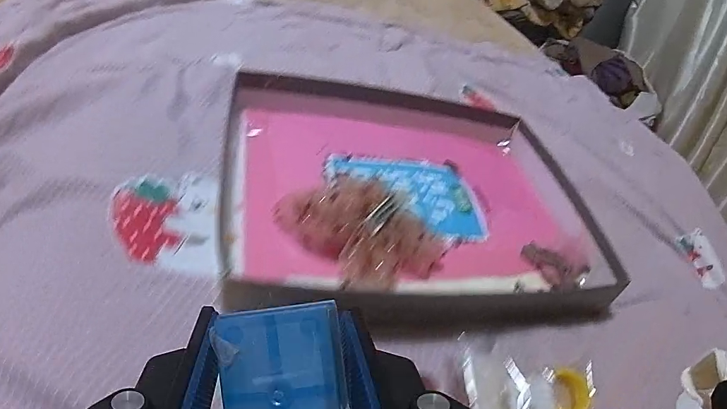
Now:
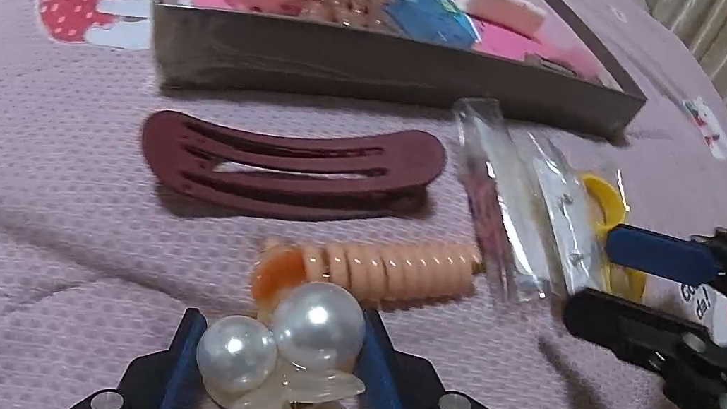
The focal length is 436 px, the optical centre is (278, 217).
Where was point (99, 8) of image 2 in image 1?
[166, 225]
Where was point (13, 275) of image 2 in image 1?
out of view
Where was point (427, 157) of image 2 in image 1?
hidden
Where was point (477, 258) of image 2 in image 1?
out of view
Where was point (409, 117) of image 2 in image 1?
[417, 341]
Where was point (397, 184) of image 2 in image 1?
out of view
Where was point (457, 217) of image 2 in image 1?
out of view
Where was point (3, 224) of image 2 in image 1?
out of view
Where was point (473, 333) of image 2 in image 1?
out of view
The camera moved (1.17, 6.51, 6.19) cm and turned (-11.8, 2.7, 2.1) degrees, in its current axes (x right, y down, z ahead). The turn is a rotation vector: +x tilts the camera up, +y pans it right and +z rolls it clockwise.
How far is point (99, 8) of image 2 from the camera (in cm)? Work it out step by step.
In image 1: (166, 225)
Lens distortion: too large to triangulate
Depth by eye ≈ 20.1 cm
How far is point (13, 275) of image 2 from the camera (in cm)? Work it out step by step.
In image 1: out of view, so can't triangulate
Depth by eye ≈ 11.6 cm
